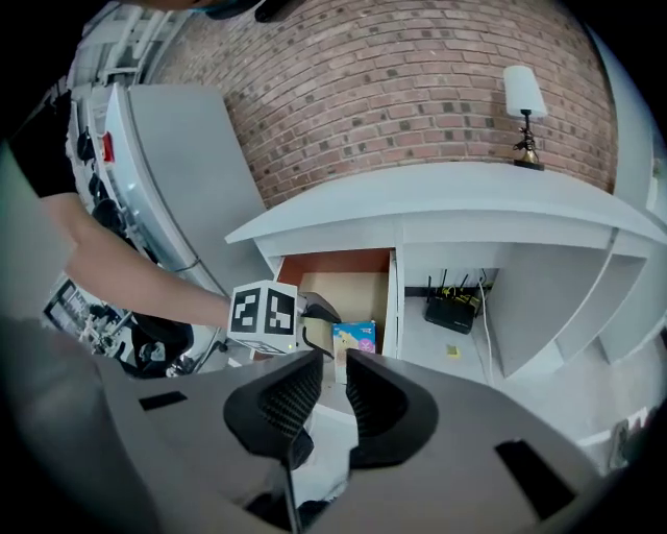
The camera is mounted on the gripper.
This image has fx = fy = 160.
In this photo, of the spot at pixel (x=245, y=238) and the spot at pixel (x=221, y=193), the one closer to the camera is the spot at pixel (x=245, y=238).
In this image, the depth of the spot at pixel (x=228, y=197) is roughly 23.9 inches.
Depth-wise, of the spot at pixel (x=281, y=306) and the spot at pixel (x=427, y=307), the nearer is the spot at pixel (x=281, y=306).
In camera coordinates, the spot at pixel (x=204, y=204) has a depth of 19.7 inches.
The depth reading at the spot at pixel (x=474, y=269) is 25.1 inches.
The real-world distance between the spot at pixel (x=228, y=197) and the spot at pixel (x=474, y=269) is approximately 49.0 inches.
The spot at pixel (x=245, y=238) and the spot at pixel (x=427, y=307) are 37.4 inches apart.
